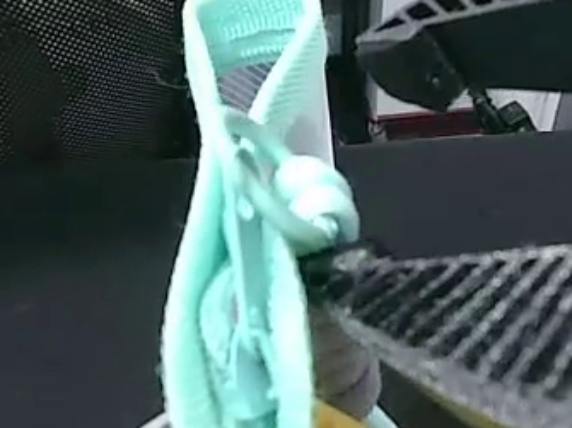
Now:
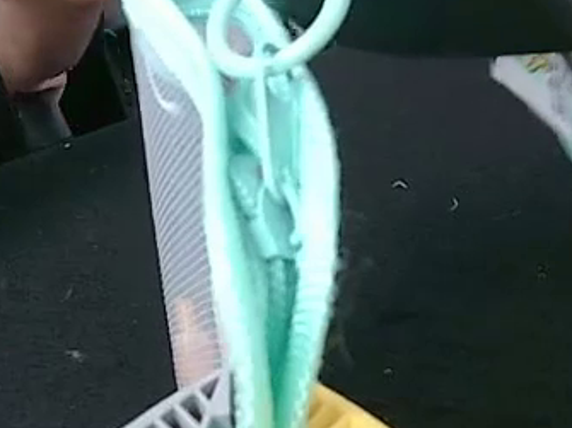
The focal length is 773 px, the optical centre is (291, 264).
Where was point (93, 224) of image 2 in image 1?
hidden
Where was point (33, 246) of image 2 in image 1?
hidden
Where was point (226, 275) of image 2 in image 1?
moved
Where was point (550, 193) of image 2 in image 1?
out of view
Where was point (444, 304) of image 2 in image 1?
out of view
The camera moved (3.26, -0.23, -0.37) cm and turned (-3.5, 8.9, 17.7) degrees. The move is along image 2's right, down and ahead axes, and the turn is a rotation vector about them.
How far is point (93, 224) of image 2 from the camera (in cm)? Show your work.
Same point in image 1: hidden, so can't triangulate
Depth by eye ≈ 42.2 cm
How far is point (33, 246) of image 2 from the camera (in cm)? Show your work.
Same point in image 1: hidden, so can't triangulate
Depth by eye ≈ 41.6 cm
